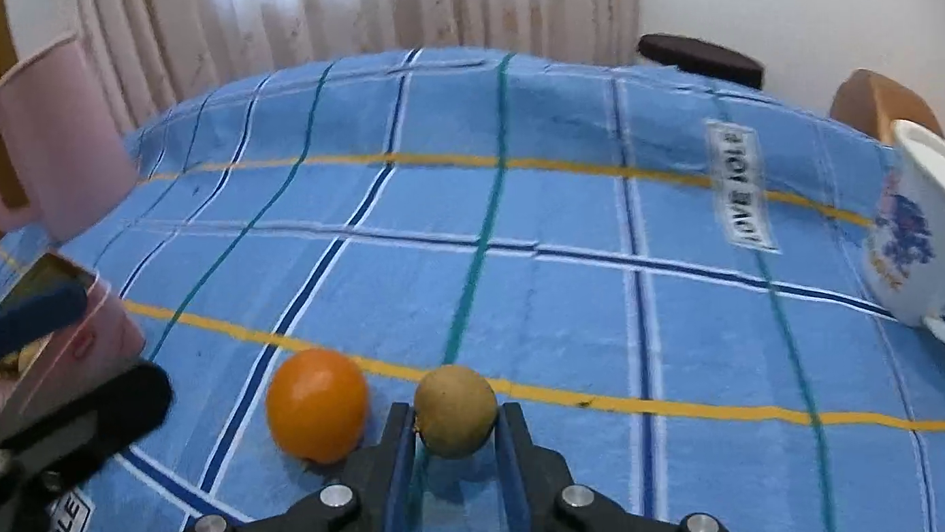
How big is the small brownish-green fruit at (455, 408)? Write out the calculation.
Real size ≈ 2.6 cm
Edges: (455, 365), (455, 458)
Apparent size = 458 − 365 = 93 px
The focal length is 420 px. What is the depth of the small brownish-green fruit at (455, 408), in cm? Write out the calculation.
Distance = focal length × real size / apparent size = 420 × 2.6 / 93 = 11.7 cm
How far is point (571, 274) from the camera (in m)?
0.19
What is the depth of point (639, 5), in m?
1.68
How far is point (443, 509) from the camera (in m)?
0.12
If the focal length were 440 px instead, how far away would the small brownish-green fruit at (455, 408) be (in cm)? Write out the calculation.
Distance = focal length × real size / apparent size = 440 × 2.6 / 93 = 12.3 cm
